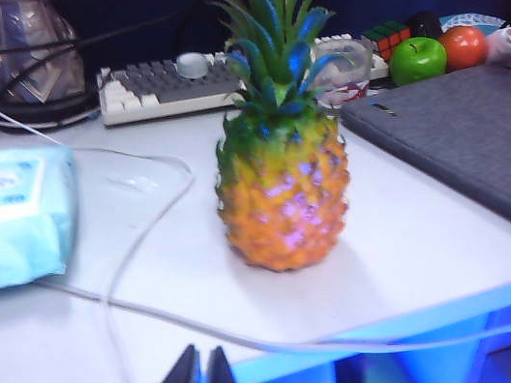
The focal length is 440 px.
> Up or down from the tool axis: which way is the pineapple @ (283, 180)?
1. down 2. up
1
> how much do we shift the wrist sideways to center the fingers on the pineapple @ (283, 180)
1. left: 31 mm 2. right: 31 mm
2
